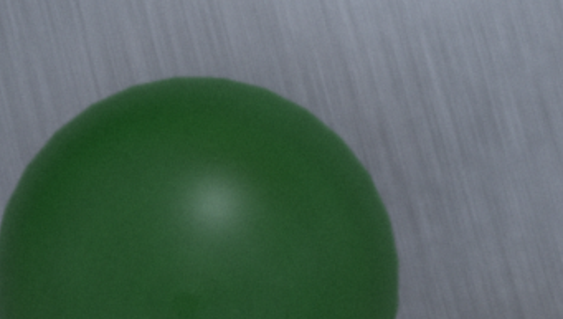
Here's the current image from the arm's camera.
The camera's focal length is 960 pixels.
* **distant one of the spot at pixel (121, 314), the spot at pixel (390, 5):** spot at pixel (390, 5)
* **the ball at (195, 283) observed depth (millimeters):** 127
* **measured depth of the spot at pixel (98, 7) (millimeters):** 193
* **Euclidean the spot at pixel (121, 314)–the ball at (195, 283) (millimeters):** 11
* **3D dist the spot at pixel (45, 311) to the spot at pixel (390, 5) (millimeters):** 99
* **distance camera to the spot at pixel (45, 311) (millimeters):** 133
